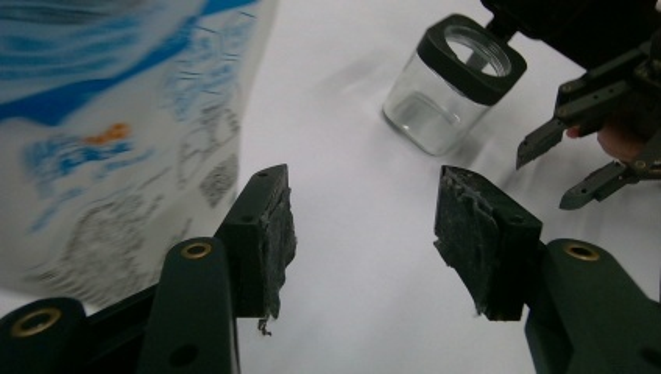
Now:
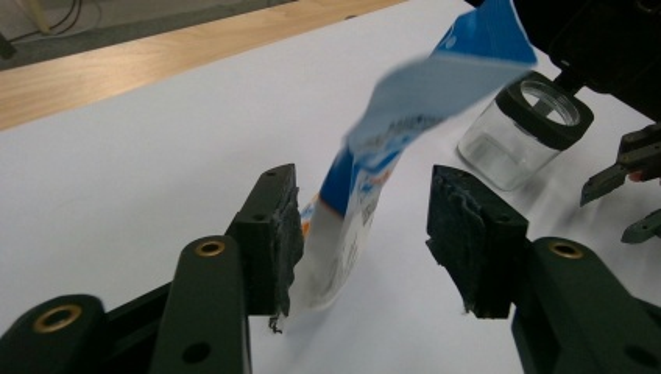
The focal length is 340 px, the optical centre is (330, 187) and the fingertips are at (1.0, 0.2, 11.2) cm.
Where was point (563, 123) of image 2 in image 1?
[494, 75]
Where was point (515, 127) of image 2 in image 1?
[444, 82]
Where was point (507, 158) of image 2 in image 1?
[441, 119]
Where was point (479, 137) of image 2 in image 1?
[409, 97]
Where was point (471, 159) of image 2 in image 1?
[398, 122]
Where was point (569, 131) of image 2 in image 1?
[498, 83]
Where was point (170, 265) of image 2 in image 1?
out of view
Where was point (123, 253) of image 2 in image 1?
out of view
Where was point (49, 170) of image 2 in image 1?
out of view
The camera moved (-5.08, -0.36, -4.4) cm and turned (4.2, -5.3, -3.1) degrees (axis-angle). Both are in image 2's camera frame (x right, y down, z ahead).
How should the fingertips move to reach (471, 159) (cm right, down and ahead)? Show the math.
Same point in image 1: (398, 122)
Lens distortion: small
Without the rotation = (398, 122) rotated by (-4.2, 5.3, 3.1) degrees = (433, 151)
Disparity in x = 433 − 471 = -38 px
Pixels from centre = 433 − 330 = 103 px
Depth = (focal length × move right − pixels from centre × move ahead) / disparity = (340 × (-5.08) − 103 × (-4.4)) / (-38) = (-1727.2 − (-453.2)) / (-38) = -1274 / (-38) = 33.5 cm
Right of the camera = (x − centre x) × depth / focal length = (471 − 330) × 33.5 / 340 = 13.9 cm
Down from the camera = (y − centre y) × depth / focal length = (159 − 187) × 33.5 / 340 = -2.8 cm
Offset = (right, down, depth) − fingertips = (13.9, -2.8, 33.5) − (1.0, 0.2, 11.2) = (12.9, -3.0, 22.3) cm
Is that point where the fingertips would close? no
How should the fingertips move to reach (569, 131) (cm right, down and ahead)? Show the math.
Same point in image 1: (498, 83)
Lens distortion: small
Without the rotation = (498, 83) rotated by (-4.2, 5.3, 3.1) degrees = (540, 115)
Disparity in x = 540 − 569 = -29 px
Pixels from centre = 540 − 330 = 210 px
Depth = (focal length × move right − pixels from centre × move ahead) / disparity = (340 × (-5.08) − 210 × (-4.4)) / (-29) = (-1727.2 − (-924)) / (-29) = -803.2 / (-29) = 27.7 cm
Right of the camera ≈ 19.7 cm
Down from the camera ≈ -4.6 cm
Offset = (right, down, depth) − fingertips = (19.7, -4.6, 27.7) − (1.0, 0.2, 11.2) = (18.7, -4.8, 16.5) cm
Is that point where the fingertips would close? no
